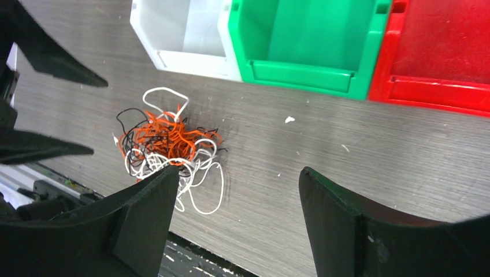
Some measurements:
Question: Pick whichever of the green bin located at (307, 41) and the white bin located at (184, 40) is closer to the fingertips.
Answer: The green bin

Question: What is the separation between the fingertips and the red bin located at (433, 66)?
Answer: ~200 mm

